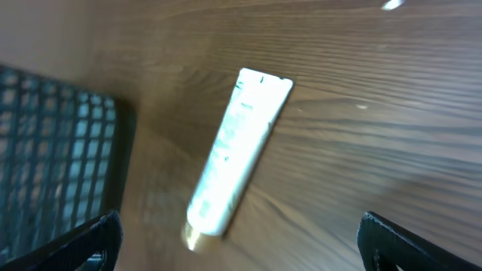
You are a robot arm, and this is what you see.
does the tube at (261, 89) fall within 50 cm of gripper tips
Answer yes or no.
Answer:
Yes.
